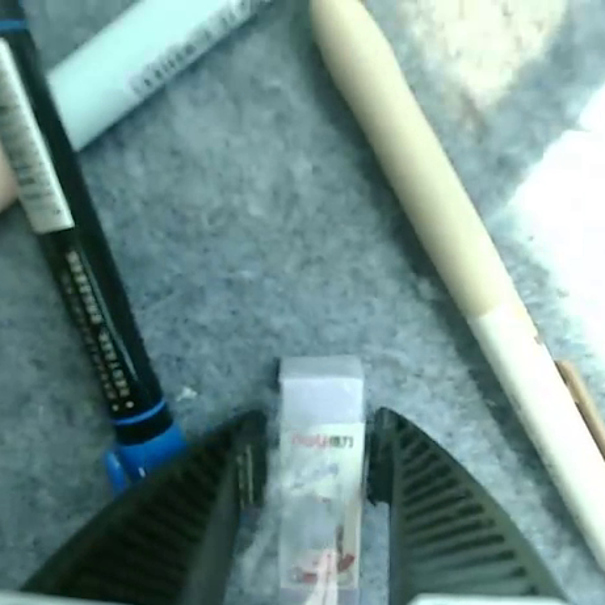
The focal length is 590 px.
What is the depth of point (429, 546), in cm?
8.8
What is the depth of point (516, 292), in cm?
11.9
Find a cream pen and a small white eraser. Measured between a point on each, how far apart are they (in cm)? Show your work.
Cream pen: at (475, 302), depth ≈ 11.2 cm
Small white eraser: at (318, 515), depth ≈ 11.7 cm
Offset in the image plane ≈ 5.1 cm
Depth offset = 11.7 - 11.2 = 0.5 cm
Total distance = √(offset in the image plane² + depth offset²) = √(5.1² + 0.5²) = 5.1 cm
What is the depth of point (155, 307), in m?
0.12
